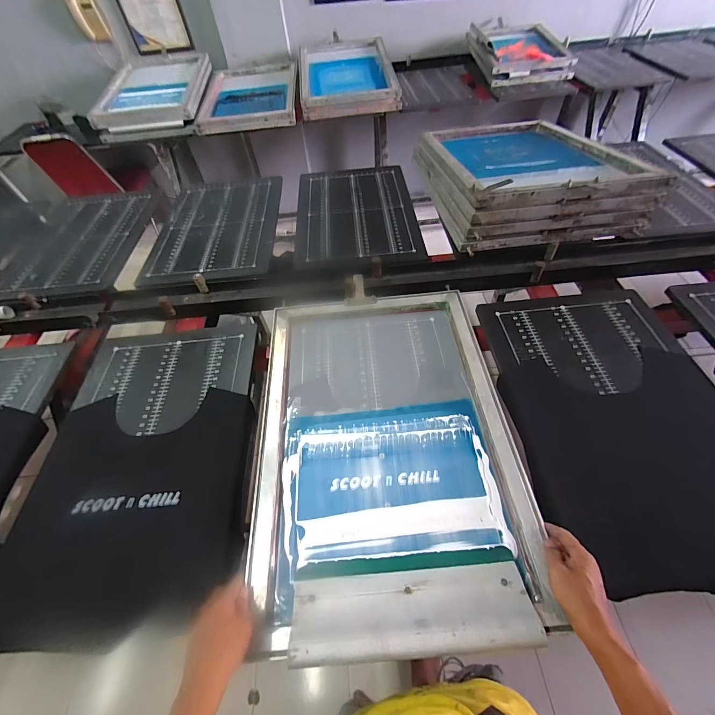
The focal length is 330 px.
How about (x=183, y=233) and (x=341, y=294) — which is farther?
(x=183, y=233)

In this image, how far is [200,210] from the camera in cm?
116.3

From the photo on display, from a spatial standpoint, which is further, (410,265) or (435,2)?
(435,2)

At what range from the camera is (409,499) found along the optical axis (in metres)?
0.575

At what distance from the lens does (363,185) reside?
3.883ft

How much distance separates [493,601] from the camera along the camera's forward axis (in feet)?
1.451

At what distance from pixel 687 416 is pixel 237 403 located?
92.6 centimetres

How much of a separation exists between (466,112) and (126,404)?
2445mm

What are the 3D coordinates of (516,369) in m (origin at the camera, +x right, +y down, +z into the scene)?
(0.345, 0.026, 0.717)

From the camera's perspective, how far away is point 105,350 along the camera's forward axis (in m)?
0.857

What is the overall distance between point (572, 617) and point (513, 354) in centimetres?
46.8

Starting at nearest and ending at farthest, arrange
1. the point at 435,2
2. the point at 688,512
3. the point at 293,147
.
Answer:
the point at 688,512, the point at 435,2, the point at 293,147

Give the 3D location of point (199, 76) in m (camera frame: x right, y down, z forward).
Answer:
(-0.765, -1.358, 1.595)

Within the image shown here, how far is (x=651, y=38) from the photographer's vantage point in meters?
1.709

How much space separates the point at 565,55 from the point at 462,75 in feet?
1.548

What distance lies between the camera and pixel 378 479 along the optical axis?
0.596 metres

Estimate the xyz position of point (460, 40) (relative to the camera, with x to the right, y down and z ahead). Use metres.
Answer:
(0.544, -1.676, 1.745)

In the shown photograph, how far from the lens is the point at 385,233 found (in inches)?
39.90

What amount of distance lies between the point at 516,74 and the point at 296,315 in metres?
1.680

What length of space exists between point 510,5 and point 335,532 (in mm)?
2496

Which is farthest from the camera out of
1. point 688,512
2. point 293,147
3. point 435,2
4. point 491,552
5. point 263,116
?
point 293,147

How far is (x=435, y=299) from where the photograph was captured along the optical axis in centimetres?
81.6

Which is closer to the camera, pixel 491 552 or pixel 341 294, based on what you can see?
pixel 491 552
